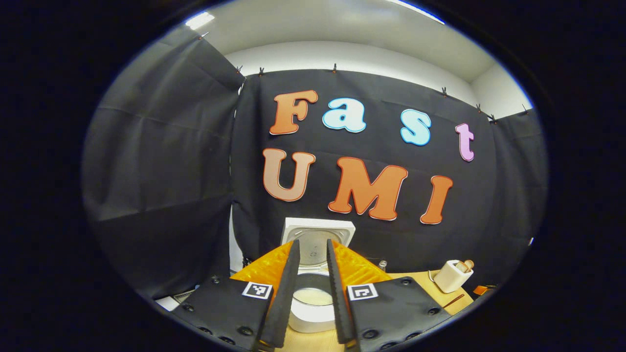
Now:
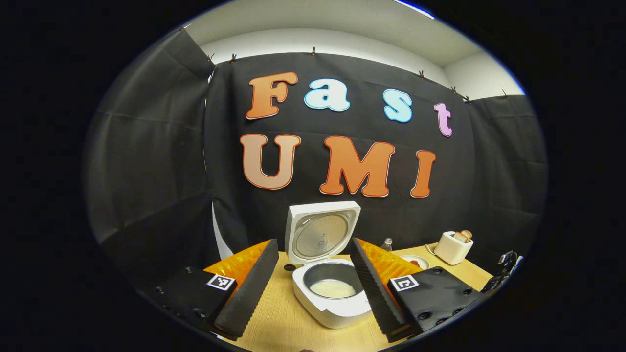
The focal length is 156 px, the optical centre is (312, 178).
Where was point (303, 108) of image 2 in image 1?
[321, 128]
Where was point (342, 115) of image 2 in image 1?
[357, 136]
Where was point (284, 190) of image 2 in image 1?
[297, 203]
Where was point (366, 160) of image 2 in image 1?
[376, 183]
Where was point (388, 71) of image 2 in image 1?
[409, 89]
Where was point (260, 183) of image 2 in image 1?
[276, 193]
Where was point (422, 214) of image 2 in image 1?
[429, 241]
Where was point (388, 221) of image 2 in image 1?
[393, 244]
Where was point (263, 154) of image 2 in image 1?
[281, 168]
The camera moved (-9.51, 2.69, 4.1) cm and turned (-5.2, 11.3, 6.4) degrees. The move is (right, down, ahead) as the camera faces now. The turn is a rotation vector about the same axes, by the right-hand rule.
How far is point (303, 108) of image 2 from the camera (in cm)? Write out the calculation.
Match in image 1: (321, 128)
Lens distortion: too large to triangulate
Depth ≈ 70.8 cm
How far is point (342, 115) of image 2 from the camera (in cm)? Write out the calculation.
Match in image 1: (357, 136)
Lens distortion: too large to triangulate
Depth ≈ 70.3 cm
